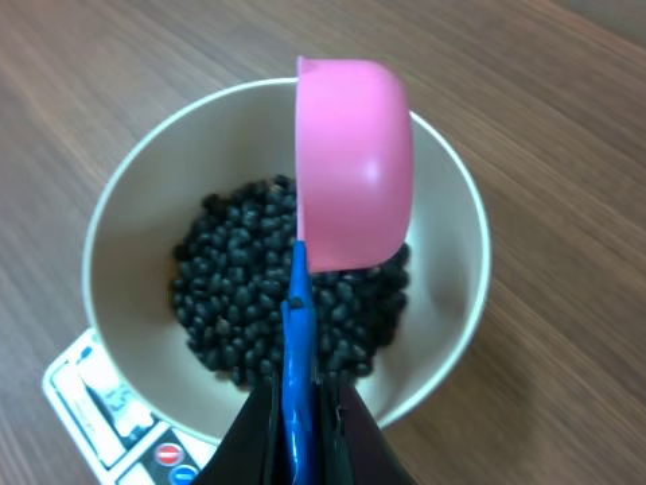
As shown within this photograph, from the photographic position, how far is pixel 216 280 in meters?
0.219

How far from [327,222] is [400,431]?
0.163 metres

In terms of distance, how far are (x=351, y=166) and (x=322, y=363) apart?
0.118 metres

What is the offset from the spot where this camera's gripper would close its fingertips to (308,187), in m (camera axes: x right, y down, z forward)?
(-0.001, -0.050, 0.029)

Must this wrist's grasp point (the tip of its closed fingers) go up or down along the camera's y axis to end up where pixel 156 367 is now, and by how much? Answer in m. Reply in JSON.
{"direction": "down", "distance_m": 0.020}

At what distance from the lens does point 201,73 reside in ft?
1.178

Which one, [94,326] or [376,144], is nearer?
[376,144]

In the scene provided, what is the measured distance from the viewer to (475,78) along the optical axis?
0.338 m

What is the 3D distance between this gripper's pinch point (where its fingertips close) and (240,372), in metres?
0.124

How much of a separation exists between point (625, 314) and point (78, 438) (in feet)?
1.050

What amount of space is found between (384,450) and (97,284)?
156 millimetres

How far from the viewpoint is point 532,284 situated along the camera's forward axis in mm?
271

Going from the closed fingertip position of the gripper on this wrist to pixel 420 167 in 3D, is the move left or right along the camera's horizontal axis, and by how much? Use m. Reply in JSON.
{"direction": "right", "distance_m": 0.050}

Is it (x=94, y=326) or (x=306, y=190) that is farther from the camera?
(x=94, y=326)

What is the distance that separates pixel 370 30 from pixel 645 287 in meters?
0.275

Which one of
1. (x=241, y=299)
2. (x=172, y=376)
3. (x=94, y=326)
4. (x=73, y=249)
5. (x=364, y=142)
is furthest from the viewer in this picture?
(x=73, y=249)

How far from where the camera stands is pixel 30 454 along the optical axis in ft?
0.809

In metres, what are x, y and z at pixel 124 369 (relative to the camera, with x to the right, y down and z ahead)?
(-0.076, 0.049, 0.165)

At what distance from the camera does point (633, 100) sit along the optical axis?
12.67 inches

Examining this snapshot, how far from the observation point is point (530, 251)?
280 mm

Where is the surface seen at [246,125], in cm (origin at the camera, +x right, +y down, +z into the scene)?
(-4.0, -6.1, 22.8)

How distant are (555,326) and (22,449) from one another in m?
0.321

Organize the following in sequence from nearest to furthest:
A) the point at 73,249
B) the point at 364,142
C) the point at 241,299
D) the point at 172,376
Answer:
the point at 364,142 < the point at 172,376 < the point at 241,299 < the point at 73,249

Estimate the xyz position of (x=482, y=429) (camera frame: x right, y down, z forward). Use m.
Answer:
(0.087, 0.102, 0.240)

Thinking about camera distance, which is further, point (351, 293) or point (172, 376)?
point (351, 293)

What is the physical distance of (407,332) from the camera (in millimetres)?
218

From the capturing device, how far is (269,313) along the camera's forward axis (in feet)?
0.703
